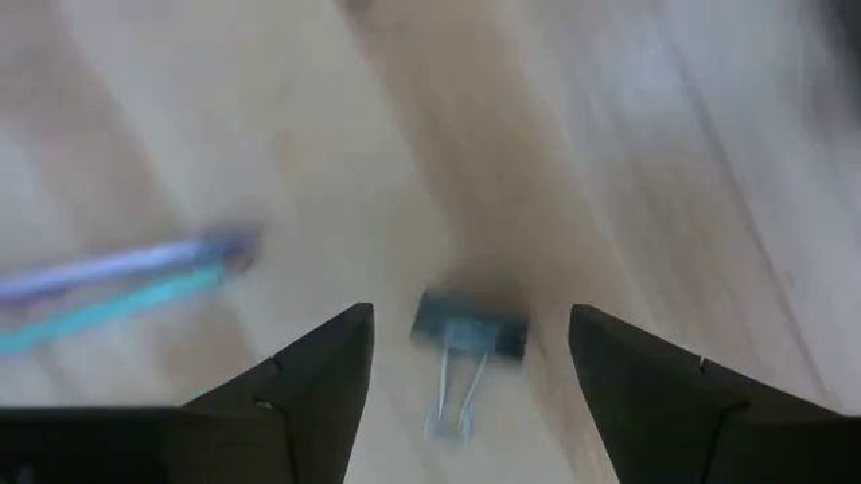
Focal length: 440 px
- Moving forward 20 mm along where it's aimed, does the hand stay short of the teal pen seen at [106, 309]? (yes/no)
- Yes
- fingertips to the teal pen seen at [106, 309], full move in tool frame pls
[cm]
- Left by 13.7 cm, down by 2.8 cm and forward by 5.3 cm
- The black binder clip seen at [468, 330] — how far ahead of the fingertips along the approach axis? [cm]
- 2.2 cm
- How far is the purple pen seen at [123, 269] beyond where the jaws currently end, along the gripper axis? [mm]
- 53 mm
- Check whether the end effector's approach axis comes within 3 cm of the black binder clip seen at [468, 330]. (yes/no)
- Yes
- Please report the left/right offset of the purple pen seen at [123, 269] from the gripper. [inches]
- Left by 5.0 in
